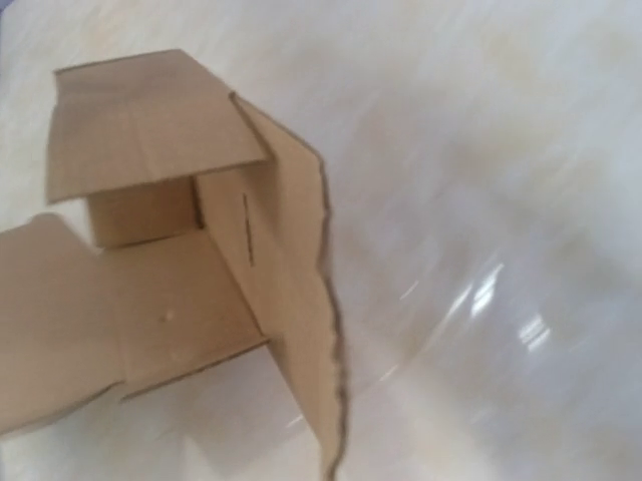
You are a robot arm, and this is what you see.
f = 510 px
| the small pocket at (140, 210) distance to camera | 30 centimetres |
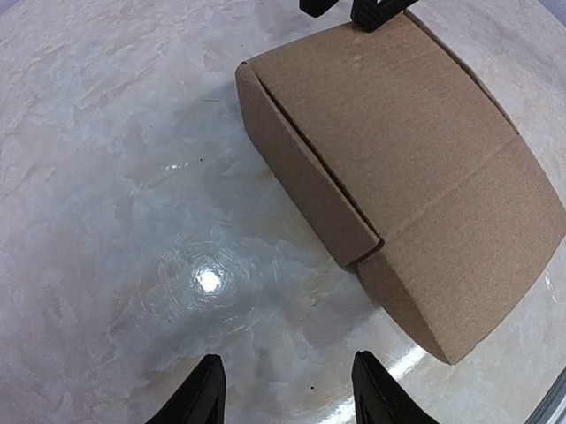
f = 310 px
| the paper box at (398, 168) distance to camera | 12 centimetres |
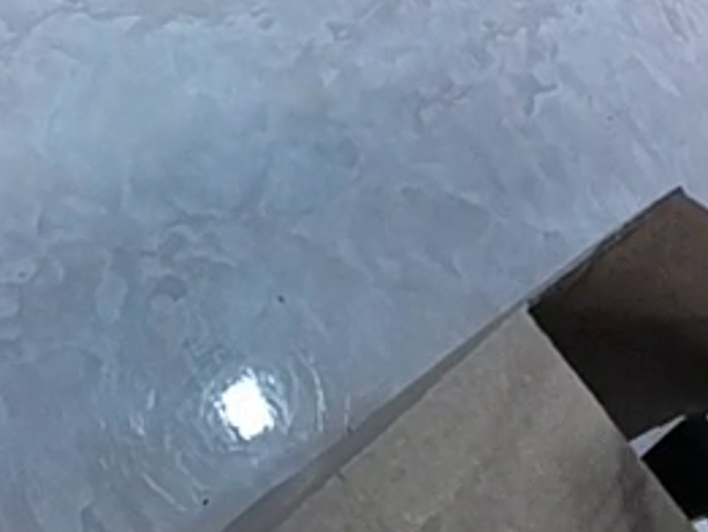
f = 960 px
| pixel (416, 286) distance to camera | 28 centimetres |
